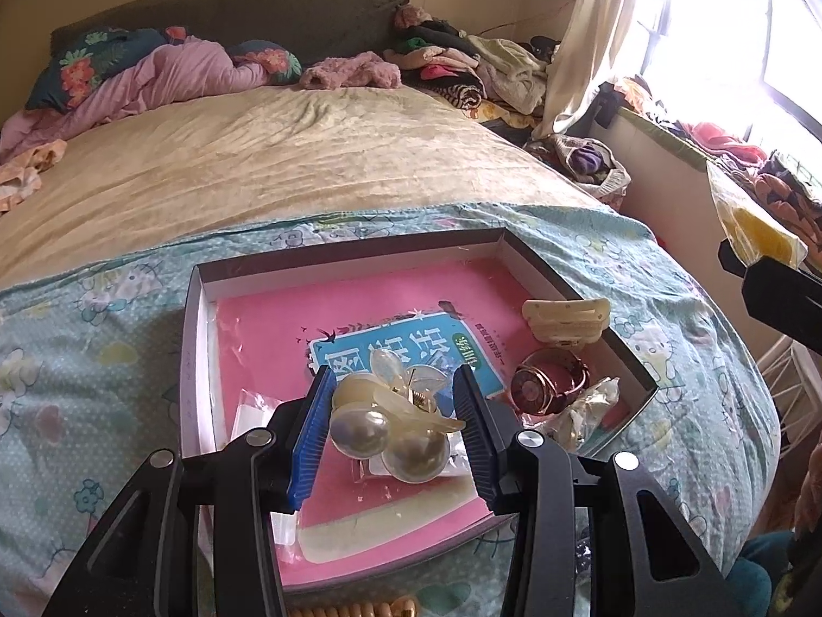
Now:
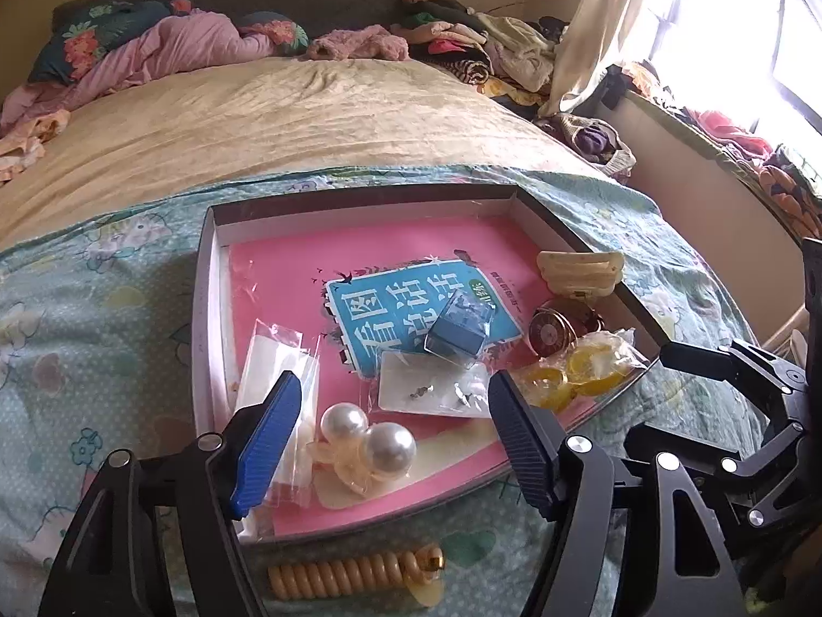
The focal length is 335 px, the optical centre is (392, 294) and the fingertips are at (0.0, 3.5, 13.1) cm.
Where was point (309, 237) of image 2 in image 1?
[294, 292]
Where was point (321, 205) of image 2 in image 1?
[306, 260]
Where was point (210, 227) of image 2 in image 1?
[197, 285]
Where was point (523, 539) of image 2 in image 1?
[498, 588]
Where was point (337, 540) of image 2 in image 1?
[319, 591]
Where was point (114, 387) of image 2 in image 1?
[112, 442]
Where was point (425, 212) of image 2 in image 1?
[411, 261]
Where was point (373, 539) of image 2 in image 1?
[353, 591]
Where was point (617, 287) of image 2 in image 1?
[604, 333]
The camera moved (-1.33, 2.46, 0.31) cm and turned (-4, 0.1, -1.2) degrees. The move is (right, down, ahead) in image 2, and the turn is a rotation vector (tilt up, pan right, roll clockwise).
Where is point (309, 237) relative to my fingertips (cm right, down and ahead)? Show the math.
Same point in image 1: (294, 292)
Lens distortion: too large to triangulate
Depth by eye: about 26.2 cm
Right of the camera: about -6.7 cm
Down from the camera: about -4.7 cm
Offset = (right, down, depth) - fingertips = (-6.7, -4.7, 26.2) - (0.0, 3.5, 13.1) = (-6.7, -8.2, 13.1) cm
Between the fingers? no
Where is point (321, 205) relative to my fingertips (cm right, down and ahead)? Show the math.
Same point in image 1: (306, 260)
Lens distortion: too large to triangulate
Depth by eye: about 26.0 cm
Right of the camera: about -5.7 cm
Down from the camera: about -7.3 cm
Offset = (right, down, depth) - fingertips = (-5.7, -7.3, 26.0) - (0.0, 3.5, 13.1) = (-5.7, -10.8, 12.9) cm
Between the fingers? no
